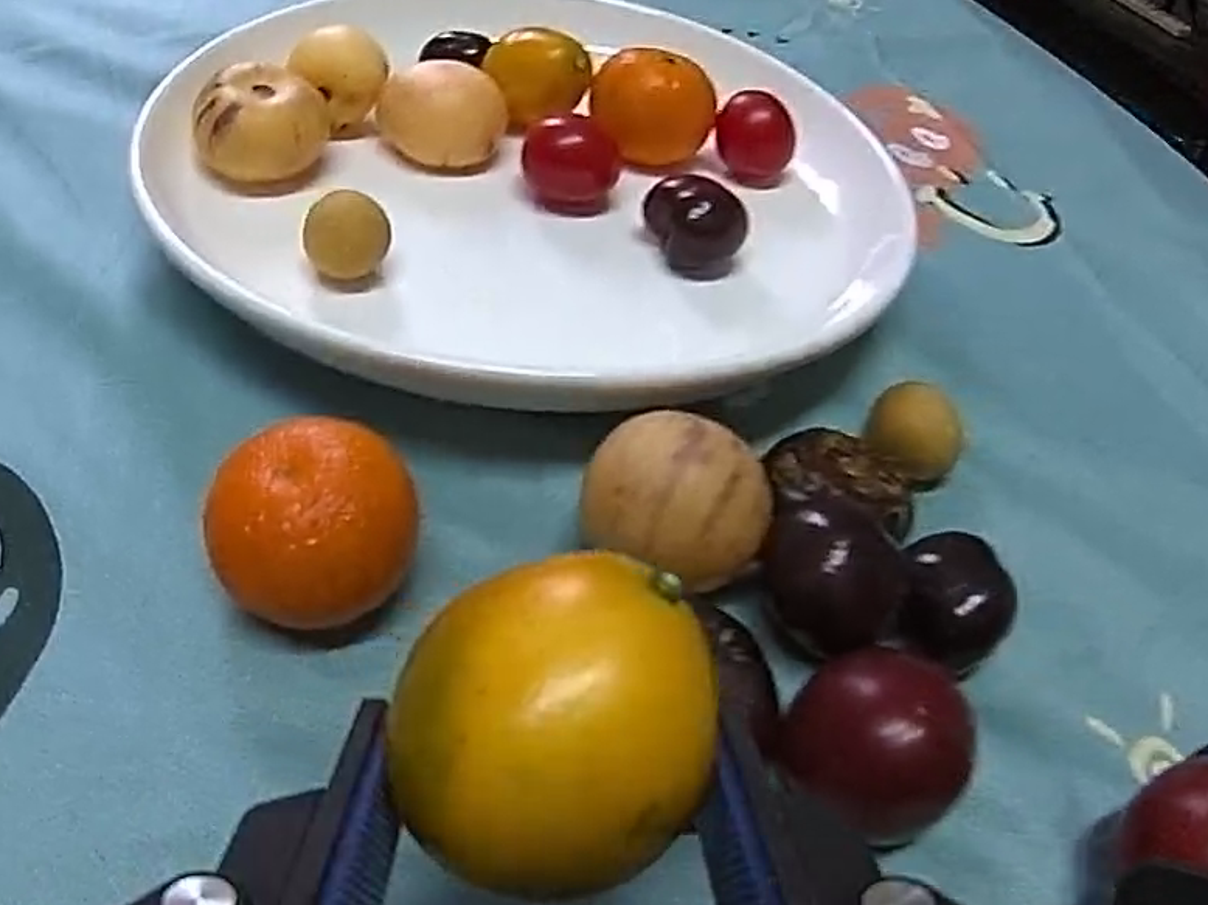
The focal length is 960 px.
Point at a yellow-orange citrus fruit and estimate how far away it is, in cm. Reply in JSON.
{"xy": [555, 722], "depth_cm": 9.3}
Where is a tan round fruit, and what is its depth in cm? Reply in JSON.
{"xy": [674, 500], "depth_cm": 19.6}
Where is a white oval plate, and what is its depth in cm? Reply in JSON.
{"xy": [547, 319], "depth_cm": 27.0}
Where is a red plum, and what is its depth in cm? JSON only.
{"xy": [881, 738], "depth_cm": 16.2}
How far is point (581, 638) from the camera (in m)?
0.098
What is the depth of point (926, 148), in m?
0.396
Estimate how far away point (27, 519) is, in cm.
20.6
